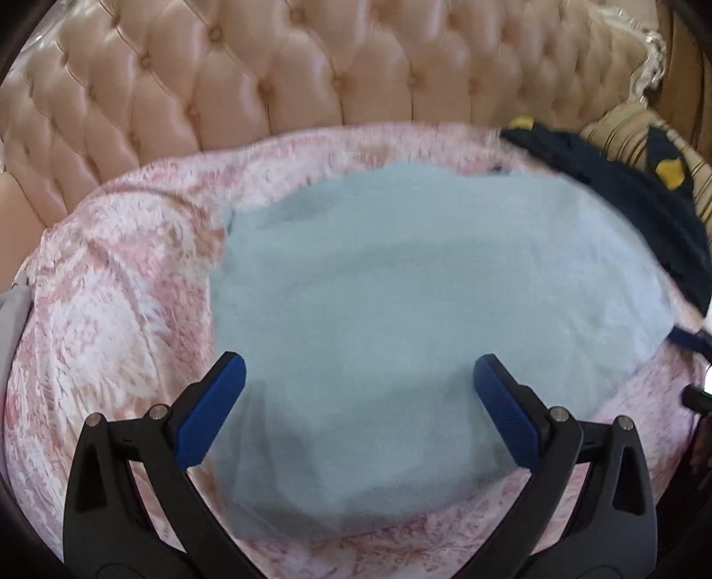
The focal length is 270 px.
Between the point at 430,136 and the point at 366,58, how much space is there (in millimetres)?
200

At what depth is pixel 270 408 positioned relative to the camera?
12.5 cm

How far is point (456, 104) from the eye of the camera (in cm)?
48.7

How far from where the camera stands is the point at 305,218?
0.212 metres

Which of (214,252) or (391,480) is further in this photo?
(214,252)

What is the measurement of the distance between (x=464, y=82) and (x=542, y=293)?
530 millimetres

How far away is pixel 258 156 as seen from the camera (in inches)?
14.24

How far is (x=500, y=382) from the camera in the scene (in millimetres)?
88

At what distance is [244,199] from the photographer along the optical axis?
271 mm

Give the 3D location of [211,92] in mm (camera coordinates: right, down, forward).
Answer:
(-257, -328, 346)

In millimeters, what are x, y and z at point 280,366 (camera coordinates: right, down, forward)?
(-41, 45, 137)

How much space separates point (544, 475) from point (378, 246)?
6.50 inches

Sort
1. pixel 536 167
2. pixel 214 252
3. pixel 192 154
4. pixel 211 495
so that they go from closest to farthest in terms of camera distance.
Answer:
pixel 211 495
pixel 214 252
pixel 536 167
pixel 192 154

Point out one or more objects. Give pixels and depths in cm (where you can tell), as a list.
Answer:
- pale blue garment (401, 312): 15.6 cm
- pink patterned cover (111, 290)

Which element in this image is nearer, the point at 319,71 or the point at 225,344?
the point at 225,344

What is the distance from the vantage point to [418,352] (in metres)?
0.141

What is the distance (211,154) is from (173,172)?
80 millimetres

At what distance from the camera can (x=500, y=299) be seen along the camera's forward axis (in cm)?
15.9
